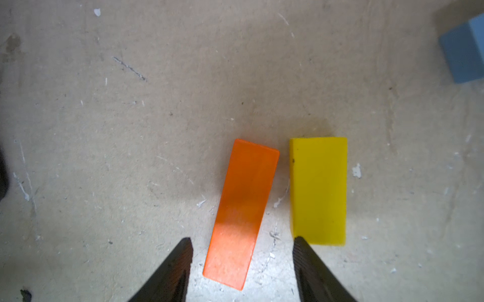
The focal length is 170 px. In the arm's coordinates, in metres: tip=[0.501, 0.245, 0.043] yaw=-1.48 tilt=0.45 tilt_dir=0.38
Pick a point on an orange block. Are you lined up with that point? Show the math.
Orange block: pixel (252, 164)
Where the gripper would land: (244, 234)
Offset right in the picture ≈ 0.005 m
Offset up in the picture ≈ 0.043 m
Picture right, in the arm's axes = (cos(yaw), sin(yaw)) = (cos(-1.48), sin(-1.48)) = (0.091, -0.996)
Picture up, in the arm's axes = (-sin(yaw), cos(yaw)) = (0.996, 0.091)
Move = offset right * picture right + offset up * picture up = 0.005 * (0.091, -0.996) + 0.043 * (0.996, 0.091) = (0.043, -0.001) m
Target = tip + move = (0.501, 0.245) + (0.043, -0.001) = (0.544, 0.244) m
Length of the move = sqrt(0.043^2 + (-0.001)^2) = 0.043 m
Lined up (within 0.02 m)? 0.043 >= 0.02, so no
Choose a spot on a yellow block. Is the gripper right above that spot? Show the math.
Yellow block: pixel (318, 155)
Where the gripper would land: (244, 234)
Offset right in the picture ≈ 0.043 m
Offset up in the picture ≈ 0.048 m
Picture right, in the arm's axes = (cos(yaw), sin(yaw)) = (cos(-1.48), sin(-1.48)) = (0.091, -0.996)
Picture up, in the arm's axes = (-sin(yaw), cos(yaw)) = (0.996, 0.091)
Move = offset right * picture right + offset up * picture up = 0.043 * (0.091, -0.996) + 0.048 * (0.996, 0.091) = (0.052, -0.038) m
Target = tip + move = (0.501, 0.245) + (0.052, -0.038) = (0.553, 0.207) m
Length of the move = sqrt(0.052^2 + (-0.038)^2) = 0.064 m
Lined up (within 0.02 m)? 0.064 >= 0.02, so no
